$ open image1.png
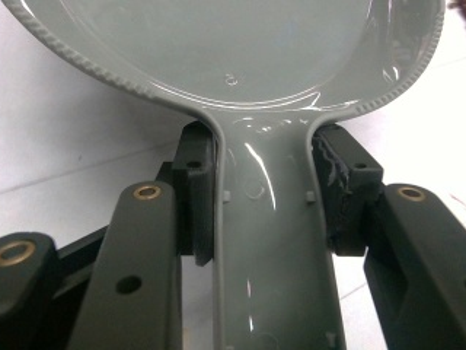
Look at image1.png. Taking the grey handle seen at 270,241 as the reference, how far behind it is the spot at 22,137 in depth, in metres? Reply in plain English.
The spot at 22,137 is 0.046 m farther back.
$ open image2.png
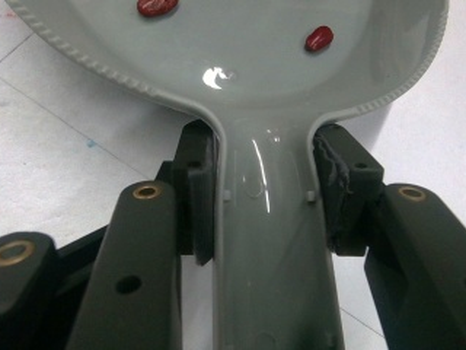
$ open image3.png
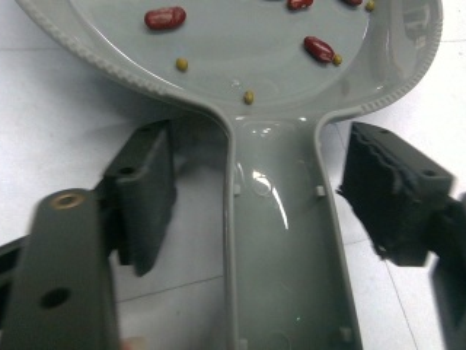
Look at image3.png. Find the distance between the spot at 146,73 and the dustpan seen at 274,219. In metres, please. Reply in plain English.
Best guess: 0.068 m.
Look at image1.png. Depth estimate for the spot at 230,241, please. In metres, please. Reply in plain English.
Approximately 0.085 m.
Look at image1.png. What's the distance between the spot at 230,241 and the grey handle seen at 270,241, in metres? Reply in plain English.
Roughly 0.011 m in a straight line.
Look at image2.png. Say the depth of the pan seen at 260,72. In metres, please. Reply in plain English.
Maybe 0.129 m.
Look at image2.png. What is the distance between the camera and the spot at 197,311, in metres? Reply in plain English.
I'd estimate 0.108 m.
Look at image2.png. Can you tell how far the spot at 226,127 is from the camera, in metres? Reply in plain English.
Depth: 0.100 m.
